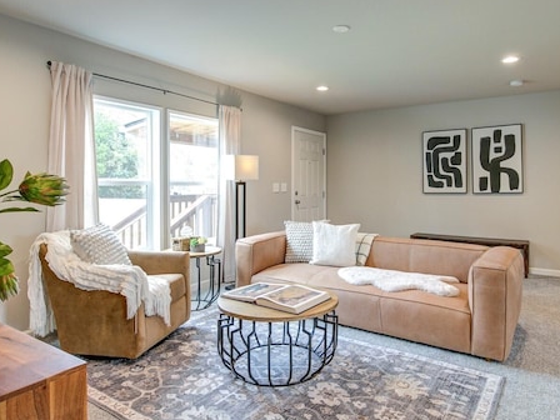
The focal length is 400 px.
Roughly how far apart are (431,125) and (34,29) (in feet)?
15.6

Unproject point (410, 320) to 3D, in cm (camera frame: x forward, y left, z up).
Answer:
(278, -94, -80)

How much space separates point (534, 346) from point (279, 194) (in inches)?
142

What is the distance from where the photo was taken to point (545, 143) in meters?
4.80

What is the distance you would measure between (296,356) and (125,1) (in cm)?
260

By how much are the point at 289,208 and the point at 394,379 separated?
3636 millimetres

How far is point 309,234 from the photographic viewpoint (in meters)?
3.96

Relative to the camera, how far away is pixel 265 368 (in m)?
2.53

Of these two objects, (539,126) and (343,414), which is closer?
(343,414)

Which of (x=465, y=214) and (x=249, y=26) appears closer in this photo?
(x=249, y=26)

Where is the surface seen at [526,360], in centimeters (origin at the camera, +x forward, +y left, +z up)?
(253, -165, -101)

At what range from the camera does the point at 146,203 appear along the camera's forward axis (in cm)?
410

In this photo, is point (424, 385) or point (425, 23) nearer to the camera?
point (424, 385)

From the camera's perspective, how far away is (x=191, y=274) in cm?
438

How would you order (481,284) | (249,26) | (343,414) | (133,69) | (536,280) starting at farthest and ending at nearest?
(536,280) > (133,69) > (249,26) > (481,284) > (343,414)

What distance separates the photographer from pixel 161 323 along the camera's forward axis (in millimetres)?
2872

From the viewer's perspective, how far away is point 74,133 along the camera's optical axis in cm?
328

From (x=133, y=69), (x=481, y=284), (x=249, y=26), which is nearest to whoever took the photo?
(x=481, y=284)

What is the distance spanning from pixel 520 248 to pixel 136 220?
4497 mm

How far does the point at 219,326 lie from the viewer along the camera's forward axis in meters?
2.47

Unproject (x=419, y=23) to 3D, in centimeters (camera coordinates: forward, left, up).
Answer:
(284, -102, 137)

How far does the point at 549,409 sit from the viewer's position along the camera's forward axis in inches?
77.7

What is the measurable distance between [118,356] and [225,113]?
2914 millimetres
